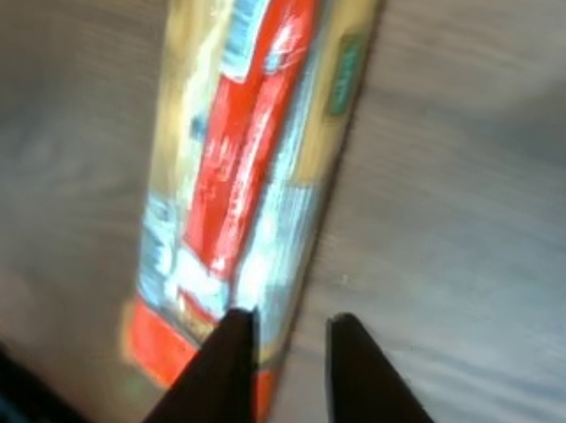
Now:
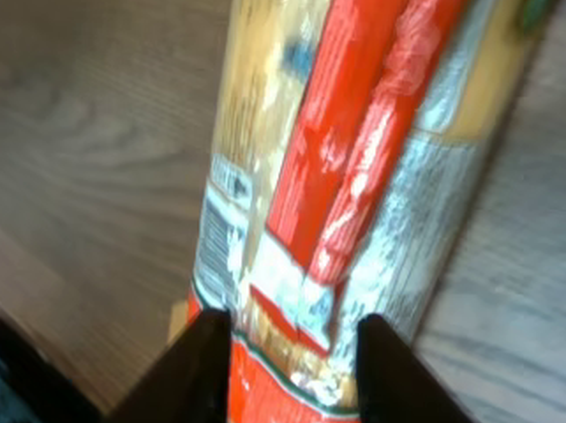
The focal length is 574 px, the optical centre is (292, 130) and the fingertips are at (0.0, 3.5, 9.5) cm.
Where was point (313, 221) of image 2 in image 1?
[211, 236]
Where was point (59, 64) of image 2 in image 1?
[28, 114]
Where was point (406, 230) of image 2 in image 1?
[273, 241]
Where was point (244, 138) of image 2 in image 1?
[168, 179]
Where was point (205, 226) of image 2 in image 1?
[144, 243]
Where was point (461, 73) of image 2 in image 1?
[295, 143]
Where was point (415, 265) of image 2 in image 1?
[282, 264]
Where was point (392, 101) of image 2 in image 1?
[250, 162]
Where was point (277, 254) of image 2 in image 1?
[191, 260]
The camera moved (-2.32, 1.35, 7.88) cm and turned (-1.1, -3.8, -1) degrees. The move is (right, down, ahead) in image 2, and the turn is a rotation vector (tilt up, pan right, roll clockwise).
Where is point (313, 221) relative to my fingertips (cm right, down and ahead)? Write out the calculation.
In image 1: (211, 236)
Lens distortion: small
Without the rotation = (211, 236) rotated by (1.1, 3.8, 1) degrees = (248, 223)
Parallax in x = 248 - 313 = -65 px
Pixels from centre = 248 - 292 = -44 px
Depth = (focal length · move right - pixels from centre · move ahead) / parallax = (574 · (-2.32) - (-44) · 7.88) / (-65) = (-1331.68 - (-346.72)) / (-65) = -984.96 / (-65) = 15.2 cm
Right of the camera = (x - centre x) · depth / focal length = (313 - 292) · 15.2 / 574 = 0.6 cm
Down from the camera = (y - centre y) · depth / focal length = (221 - 130) · 15.2 / 574 = 2.4 cm
Offset = (right, down, depth) - fingertips = (0.6, 2.4, 15.2) - (0.0, 3.5, 9.5) = (0.6, -1.1, 5.7) cm
Is that point where the fingertips would close? no
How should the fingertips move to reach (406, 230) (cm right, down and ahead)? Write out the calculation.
In image 1: (273, 241)
Lens distortion: small
Without the rotation = (273, 241) rotated by (1.1, 3.8, 1) degrees = (309, 230)
Parallax in x = 309 - 406 = -97 px
Pixels from centre = 309 - 292 = 17 px
Depth = (focal length · move right - pixels from centre · move ahead) / parallax = (574 · (-2.32) - 17 · 7.88) / (-97) = (-1331.68 - 133.96) / (-97) = -1465.64 / (-97) = 15.1 cm
Right of the camera = (x - centre x) · depth / focal length = (406 - 292) · 15.1 / 574 = 3.0 cm
Down from the camera = (y - centre y) · depth / focal length = (230 - 130) · 15.1 / 574 = 2.6 cm
Offset = (right, down, depth) - fingertips = (3.0, 2.6, 15.1) - (0.0, 3.5, 9.5) = (3.0, -0.9, 5.6) cm
Is that point where the fingertips would close? no
